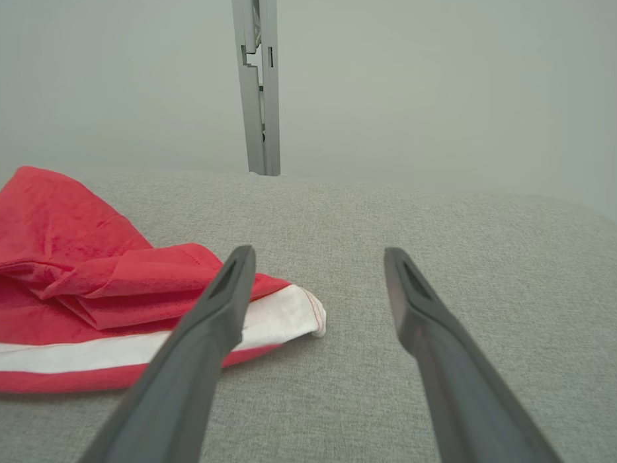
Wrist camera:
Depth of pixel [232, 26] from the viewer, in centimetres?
Approx. 60.5 cm.
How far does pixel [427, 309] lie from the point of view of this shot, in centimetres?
Approx. 7.8 cm.
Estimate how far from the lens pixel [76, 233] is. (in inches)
Approx. 9.1 in.
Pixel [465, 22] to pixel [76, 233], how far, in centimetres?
Approx. 67.4 cm.
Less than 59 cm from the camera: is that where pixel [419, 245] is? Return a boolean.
True
